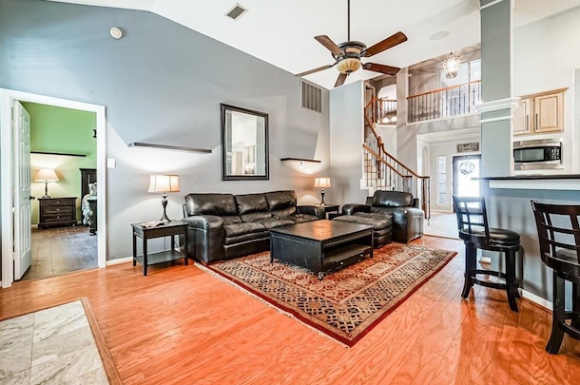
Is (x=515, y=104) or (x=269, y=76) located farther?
(x=269, y=76)

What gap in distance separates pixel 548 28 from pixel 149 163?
251 inches

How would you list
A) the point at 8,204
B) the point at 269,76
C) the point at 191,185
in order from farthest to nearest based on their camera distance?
the point at 269,76, the point at 191,185, the point at 8,204

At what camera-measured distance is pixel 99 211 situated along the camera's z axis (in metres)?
3.50

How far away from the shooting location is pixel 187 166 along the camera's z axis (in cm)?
431

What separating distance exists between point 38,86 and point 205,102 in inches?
83.2

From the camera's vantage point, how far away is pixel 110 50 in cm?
353

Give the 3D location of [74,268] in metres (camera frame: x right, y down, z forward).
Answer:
(-2.87, 1.01, 3.50)

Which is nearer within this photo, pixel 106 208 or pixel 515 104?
pixel 515 104

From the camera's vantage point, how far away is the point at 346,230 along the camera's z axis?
3.46m

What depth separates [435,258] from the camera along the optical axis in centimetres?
379

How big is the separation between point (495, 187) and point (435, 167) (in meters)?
7.35

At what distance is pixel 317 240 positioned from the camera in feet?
9.78

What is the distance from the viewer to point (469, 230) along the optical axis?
8.17 ft

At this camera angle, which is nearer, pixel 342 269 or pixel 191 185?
pixel 342 269

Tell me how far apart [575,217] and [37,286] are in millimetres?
4799

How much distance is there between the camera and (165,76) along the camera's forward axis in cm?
404

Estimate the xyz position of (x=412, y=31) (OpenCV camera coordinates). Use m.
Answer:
(1.95, -2.57, 4.21)

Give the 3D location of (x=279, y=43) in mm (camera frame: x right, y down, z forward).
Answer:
(-197, -2661, 4668)

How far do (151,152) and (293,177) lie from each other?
3033 mm

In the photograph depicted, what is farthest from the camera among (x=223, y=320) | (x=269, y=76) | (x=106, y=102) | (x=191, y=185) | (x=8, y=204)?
(x=269, y=76)

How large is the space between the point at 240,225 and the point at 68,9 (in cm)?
347

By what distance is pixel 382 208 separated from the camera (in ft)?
17.2
